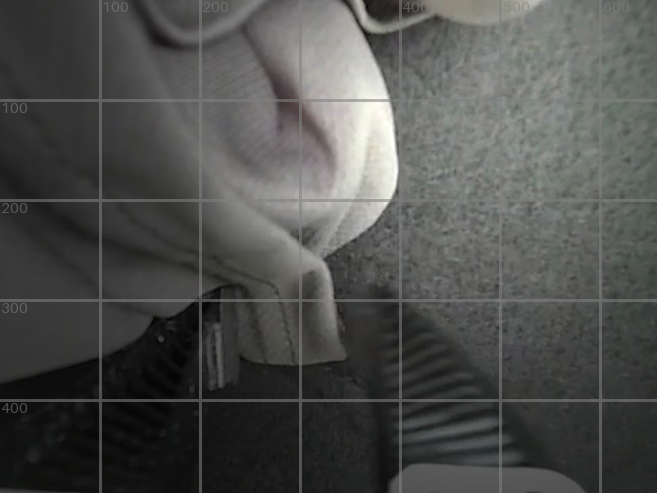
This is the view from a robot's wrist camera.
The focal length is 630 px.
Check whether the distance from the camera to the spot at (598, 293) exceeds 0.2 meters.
no
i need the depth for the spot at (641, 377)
Maybe 0.133 meters.
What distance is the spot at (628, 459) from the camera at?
Somewhere near 0.140 meters.
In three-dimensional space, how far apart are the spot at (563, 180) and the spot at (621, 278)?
It comes to 0.023 meters.
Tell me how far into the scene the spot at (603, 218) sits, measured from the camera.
Around 0.126 meters.
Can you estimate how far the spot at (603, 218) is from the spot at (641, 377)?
0.034 meters or so.
